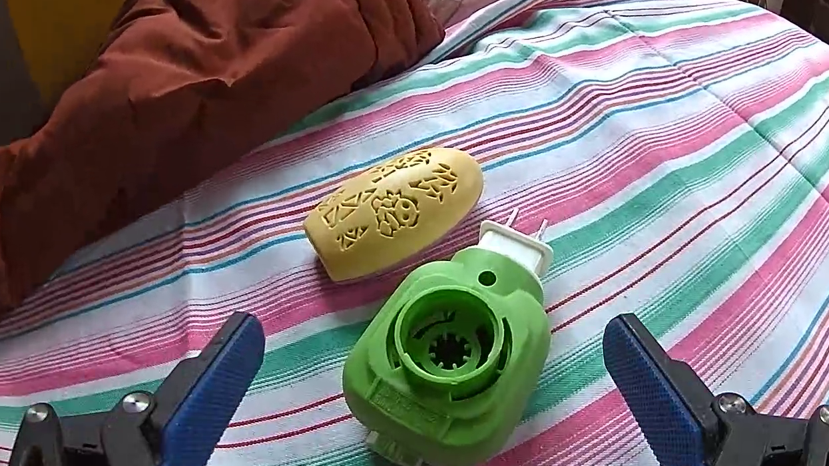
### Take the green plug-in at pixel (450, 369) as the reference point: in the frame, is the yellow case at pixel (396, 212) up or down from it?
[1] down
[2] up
2

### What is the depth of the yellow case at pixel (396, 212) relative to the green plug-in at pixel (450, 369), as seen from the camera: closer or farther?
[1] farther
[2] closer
1

